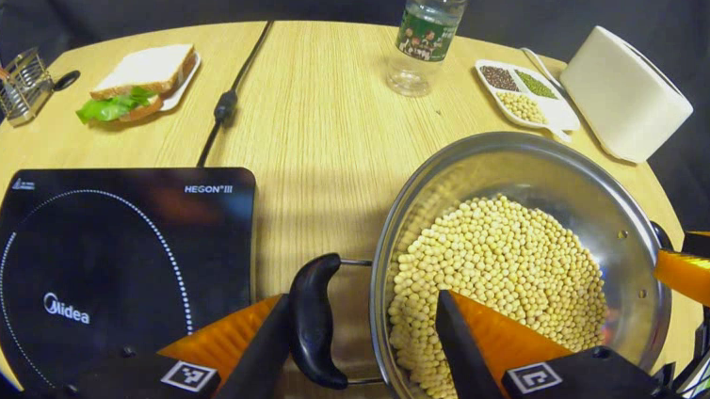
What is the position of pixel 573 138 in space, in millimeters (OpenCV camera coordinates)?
(312, -90, 333)

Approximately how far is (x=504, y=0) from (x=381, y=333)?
0.64m

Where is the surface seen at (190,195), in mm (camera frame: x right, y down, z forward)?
(-103, -1, 167)

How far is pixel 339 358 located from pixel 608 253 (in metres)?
0.25

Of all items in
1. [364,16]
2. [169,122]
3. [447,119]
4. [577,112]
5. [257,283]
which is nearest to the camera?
[257,283]

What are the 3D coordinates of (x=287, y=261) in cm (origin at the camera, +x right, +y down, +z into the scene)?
(-4.6, 4.9, 19.9)

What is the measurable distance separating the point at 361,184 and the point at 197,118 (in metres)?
0.18

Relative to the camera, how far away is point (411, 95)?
32.4 centimetres

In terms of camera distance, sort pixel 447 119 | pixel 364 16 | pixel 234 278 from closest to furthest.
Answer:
pixel 234 278
pixel 447 119
pixel 364 16

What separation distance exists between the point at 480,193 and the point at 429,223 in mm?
56

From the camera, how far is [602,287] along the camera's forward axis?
194mm

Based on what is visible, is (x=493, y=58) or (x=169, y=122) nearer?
(x=169, y=122)

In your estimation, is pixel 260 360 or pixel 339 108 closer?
pixel 260 360

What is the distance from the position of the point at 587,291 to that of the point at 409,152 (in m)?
0.23

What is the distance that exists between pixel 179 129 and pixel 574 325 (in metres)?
0.41

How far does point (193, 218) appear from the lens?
15.9cm

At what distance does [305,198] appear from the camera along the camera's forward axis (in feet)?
0.75

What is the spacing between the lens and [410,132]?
0.952 feet

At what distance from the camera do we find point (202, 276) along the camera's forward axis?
0.14m

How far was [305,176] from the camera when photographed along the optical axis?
0.789 feet

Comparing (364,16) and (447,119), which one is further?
(364,16)

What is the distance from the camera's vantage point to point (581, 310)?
185mm

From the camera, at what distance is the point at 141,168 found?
0.552ft
